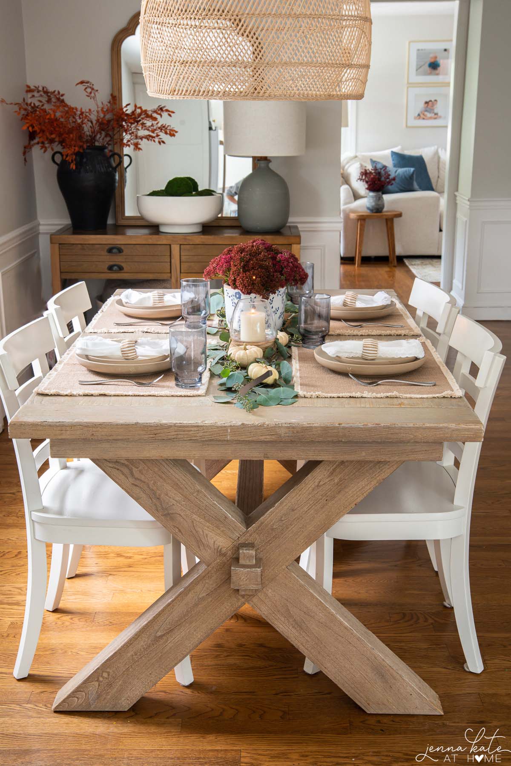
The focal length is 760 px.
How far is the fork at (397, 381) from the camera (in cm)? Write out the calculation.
Opposite edges: (348, 376), (436, 384)
Actual size ≈ 20.7 cm
Size in pixels = √((436 - 348)² + (384 - 376)²) = 88 px
Distance from the camera = focal length × actual size / size in pixels = 760 × 20.7 / 88 = 178.8 cm
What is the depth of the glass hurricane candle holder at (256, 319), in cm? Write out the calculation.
Opposite edges: (253, 296), (254, 345)
Actual size ≈ 12.9 cm
Size in pixels = √((254 - 253)² + (345 - 296)²) = 49 px
Distance from the camera = focal length × actual size / size in pixels = 760 × 12.9 / 49 = 200.1 cm
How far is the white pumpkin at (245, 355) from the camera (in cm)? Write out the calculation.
Opposite edges: (228, 354), (263, 354)
Actual size ≈ 8.6 cm
Size in pixels = 263 - 228 = 35 px
Distance from the camera = focal length × actual size / size in pixels = 760 × 8.6 / 35 = 186.7 cm
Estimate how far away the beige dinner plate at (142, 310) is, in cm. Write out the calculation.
Opposite edges: (116, 306), (181, 313)
Actual size ≈ 21.2 cm
Size in pixels = √((181 - 116)² + (313 - 306)²) = 65 px
Distance from the camera = focal length × actual size / size in pixels = 760 × 21.2 / 65 = 247.9 cm
